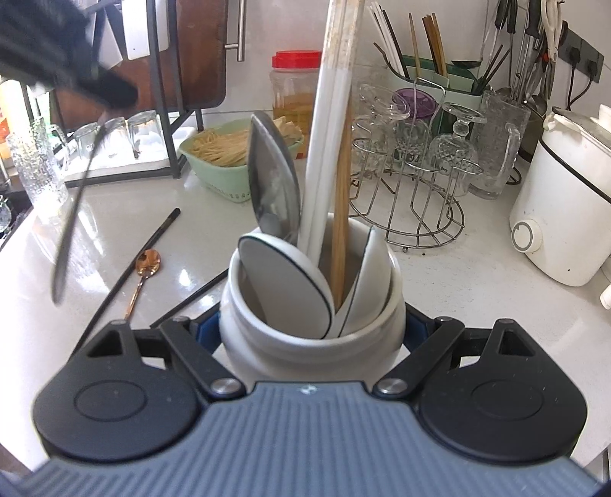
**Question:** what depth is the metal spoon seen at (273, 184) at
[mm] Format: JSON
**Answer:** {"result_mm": 90}

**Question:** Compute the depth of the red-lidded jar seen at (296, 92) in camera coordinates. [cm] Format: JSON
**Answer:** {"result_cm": 37.6}

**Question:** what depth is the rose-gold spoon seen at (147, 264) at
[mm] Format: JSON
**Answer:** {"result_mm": 251}

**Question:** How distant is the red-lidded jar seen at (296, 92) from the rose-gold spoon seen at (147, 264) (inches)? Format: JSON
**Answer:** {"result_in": 12.1}

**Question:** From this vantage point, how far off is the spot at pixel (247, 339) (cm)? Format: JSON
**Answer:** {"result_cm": 8.7}

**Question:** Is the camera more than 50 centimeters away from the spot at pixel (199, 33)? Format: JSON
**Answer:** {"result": false}

